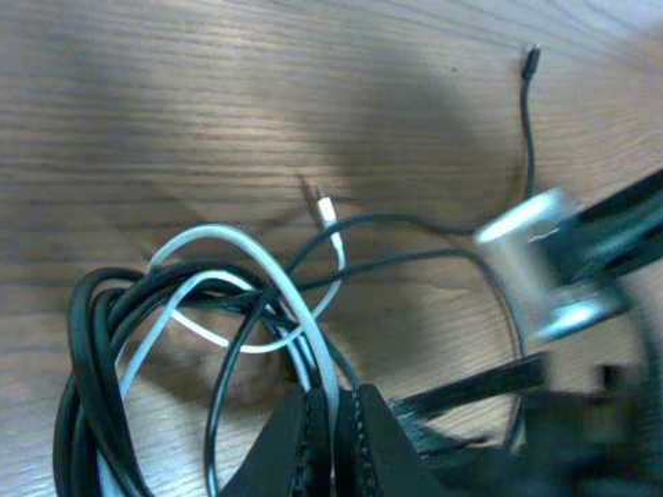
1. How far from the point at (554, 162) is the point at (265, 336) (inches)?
Approximately 11.7 in.
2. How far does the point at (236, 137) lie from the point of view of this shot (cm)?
Approximately 23.8 cm.
